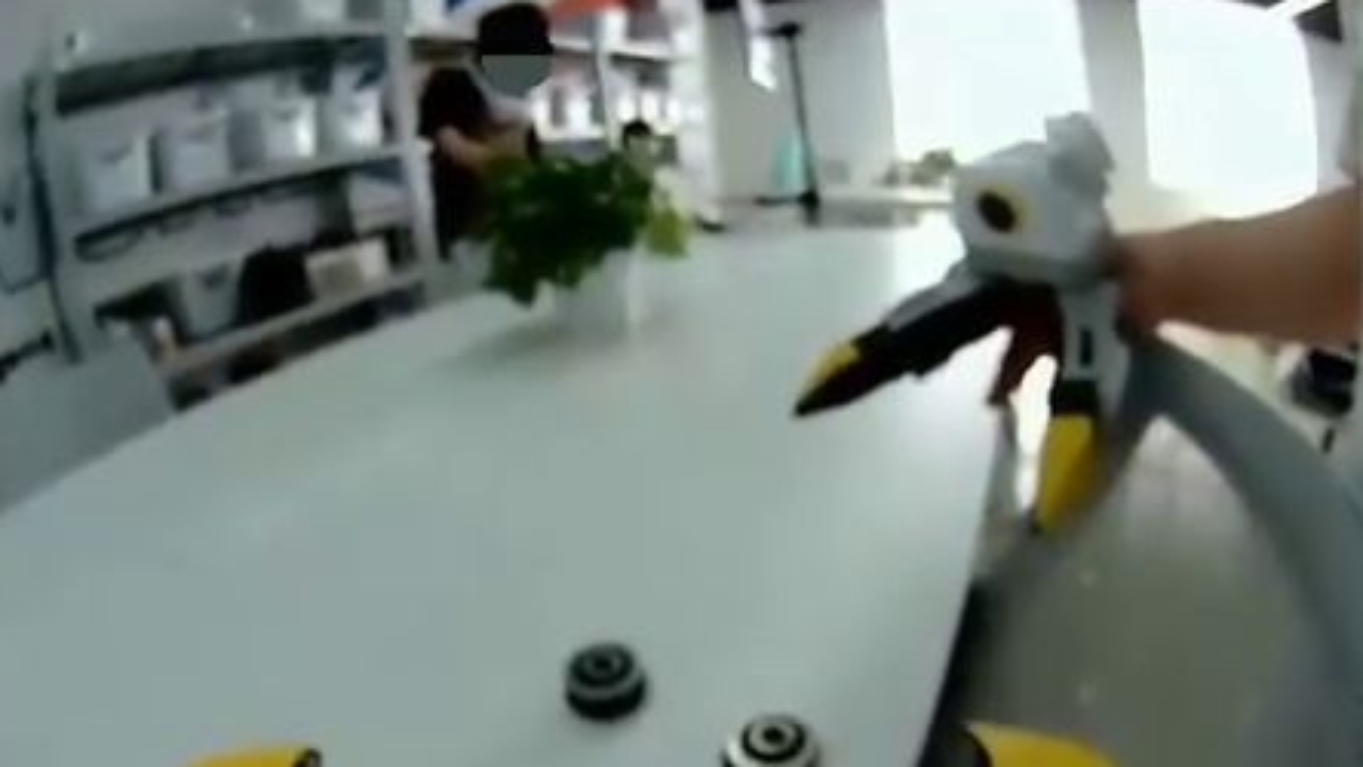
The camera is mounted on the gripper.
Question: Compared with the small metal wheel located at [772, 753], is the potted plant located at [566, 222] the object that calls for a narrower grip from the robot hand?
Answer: No

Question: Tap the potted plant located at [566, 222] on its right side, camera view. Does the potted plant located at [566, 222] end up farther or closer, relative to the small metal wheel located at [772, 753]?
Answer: Farther

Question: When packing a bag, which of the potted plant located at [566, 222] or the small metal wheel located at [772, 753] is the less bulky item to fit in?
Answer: The small metal wheel

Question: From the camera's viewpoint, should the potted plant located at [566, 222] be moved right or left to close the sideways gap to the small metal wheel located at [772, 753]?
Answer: Right

